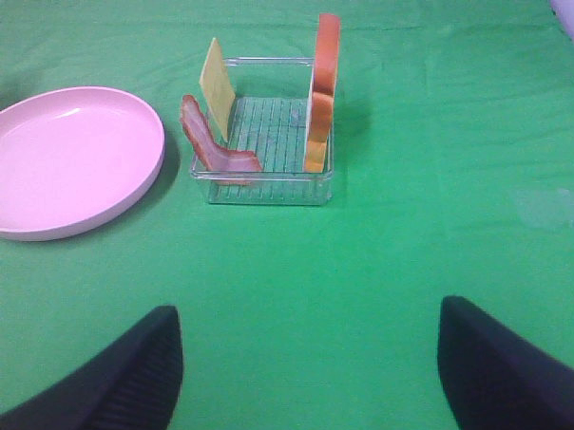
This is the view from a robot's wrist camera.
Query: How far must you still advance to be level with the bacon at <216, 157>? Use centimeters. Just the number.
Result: 37.7
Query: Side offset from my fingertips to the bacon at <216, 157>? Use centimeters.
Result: left by 8.2
